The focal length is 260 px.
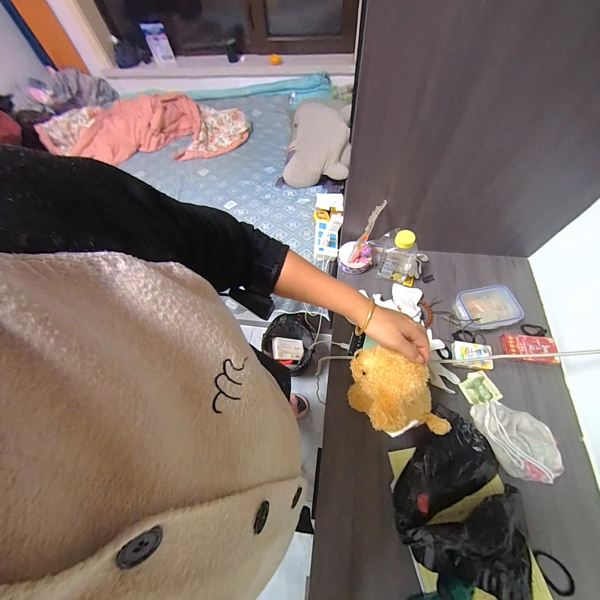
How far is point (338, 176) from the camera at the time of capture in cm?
124.8

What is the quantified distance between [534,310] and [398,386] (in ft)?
1.86

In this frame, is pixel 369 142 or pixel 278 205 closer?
pixel 369 142

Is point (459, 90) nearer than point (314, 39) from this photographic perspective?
Yes

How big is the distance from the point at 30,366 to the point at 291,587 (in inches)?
55.79

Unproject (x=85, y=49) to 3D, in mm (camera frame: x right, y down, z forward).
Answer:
(-1378, -1609, 1648)

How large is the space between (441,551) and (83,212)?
0.68 metres

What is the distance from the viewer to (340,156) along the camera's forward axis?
1230 mm

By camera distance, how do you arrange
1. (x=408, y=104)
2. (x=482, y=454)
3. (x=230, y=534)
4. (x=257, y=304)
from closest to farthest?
(x=230, y=534) → (x=257, y=304) → (x=408, y=104) → (x=482, y=454)

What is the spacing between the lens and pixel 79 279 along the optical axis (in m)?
0.15

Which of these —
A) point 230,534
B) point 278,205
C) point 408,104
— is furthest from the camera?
point 278,205

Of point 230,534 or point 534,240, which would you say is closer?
point 230,534

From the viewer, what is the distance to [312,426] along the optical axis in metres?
1.27

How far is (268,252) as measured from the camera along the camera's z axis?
374 mm

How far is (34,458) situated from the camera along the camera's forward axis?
0.369ft

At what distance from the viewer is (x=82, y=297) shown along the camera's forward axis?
0.15 m

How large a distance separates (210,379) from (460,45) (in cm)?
54.5

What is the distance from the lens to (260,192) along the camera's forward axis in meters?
1.40

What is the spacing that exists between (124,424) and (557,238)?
984 millimetres

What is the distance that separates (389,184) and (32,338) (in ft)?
2.09

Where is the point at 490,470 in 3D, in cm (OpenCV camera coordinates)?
(36.1, 32.3, 48.5)

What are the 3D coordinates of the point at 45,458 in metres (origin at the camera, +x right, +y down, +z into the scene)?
(-0.116, 0.072, 0.116)

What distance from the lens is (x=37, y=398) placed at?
0.398 feet
